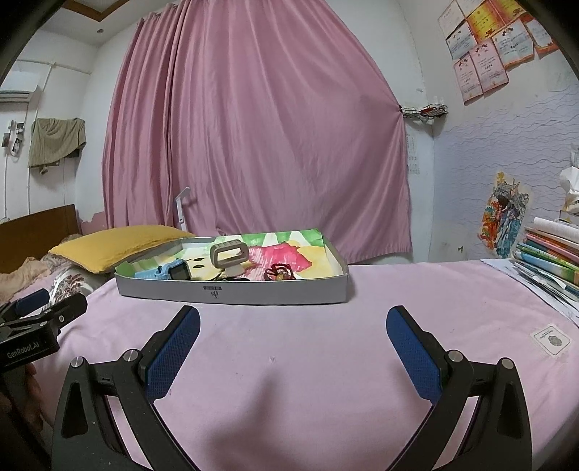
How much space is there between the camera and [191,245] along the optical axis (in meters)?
0.497

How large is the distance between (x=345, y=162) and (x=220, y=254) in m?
1.109

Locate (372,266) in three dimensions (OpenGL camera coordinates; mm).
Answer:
(145, -40, -379)

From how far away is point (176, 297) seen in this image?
0.262m

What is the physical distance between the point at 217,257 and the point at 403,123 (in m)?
1.440

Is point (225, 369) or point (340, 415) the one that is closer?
point (340, 415)

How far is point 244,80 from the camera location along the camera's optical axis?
116.8cm

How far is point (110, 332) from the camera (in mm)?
180

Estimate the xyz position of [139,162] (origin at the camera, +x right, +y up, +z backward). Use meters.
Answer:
(-1.236, 0.663, -1.410)

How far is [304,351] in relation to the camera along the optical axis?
18.5 centimetres

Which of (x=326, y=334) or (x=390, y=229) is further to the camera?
(x=390, y=229)

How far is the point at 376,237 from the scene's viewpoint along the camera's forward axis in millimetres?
1362

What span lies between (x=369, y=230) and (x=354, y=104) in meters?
0.810

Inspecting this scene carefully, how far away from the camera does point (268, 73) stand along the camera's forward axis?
112.1 cm

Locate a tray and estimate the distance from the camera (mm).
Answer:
[232, 292], 256 mm

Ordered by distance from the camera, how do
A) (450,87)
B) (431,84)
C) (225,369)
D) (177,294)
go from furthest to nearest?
(431,84)
(450,87)
(177,294)
(225,369)

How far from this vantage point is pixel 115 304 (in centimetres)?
24.2

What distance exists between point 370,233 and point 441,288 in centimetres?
112.0
